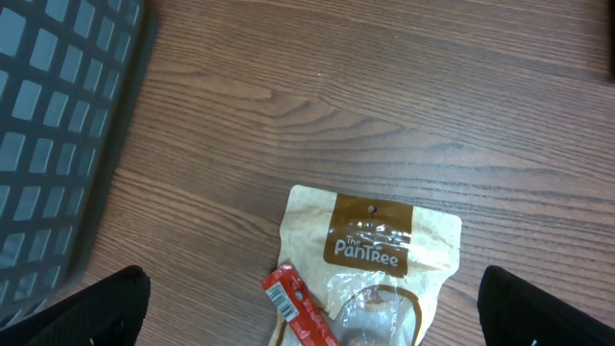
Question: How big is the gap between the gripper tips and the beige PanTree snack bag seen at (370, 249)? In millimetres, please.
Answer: Close to 191 mm.

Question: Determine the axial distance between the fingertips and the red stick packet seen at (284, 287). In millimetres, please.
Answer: Around 134 mm to go.

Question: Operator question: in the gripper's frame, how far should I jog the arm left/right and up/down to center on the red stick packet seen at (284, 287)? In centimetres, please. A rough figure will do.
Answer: The sideways and vertical offset from the gripper's axis to the red stick packet seen at (284, 287) is 2 cm to the left and 14 cm down.

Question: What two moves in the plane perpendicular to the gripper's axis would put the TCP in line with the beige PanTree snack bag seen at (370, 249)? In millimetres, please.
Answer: The gripper should go 55 mm to the right and 109 mm down.

